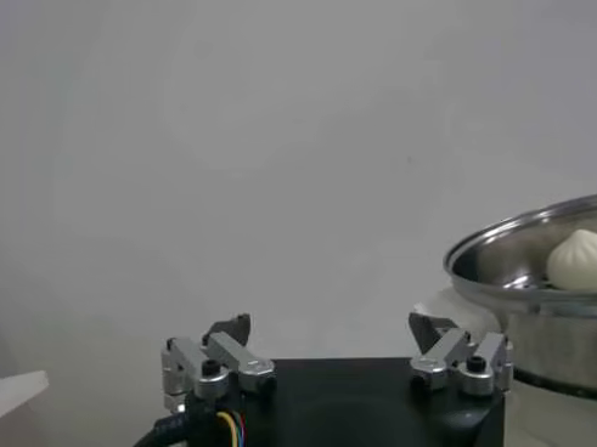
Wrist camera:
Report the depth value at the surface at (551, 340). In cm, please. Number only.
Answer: 25.6
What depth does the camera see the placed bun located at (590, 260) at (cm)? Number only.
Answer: 38.5
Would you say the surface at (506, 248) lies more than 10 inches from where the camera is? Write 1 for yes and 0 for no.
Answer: 1
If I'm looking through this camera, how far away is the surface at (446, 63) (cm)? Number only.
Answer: 61.8
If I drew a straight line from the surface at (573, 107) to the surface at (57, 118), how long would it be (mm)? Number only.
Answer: 824
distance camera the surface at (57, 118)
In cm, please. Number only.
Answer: 64.9
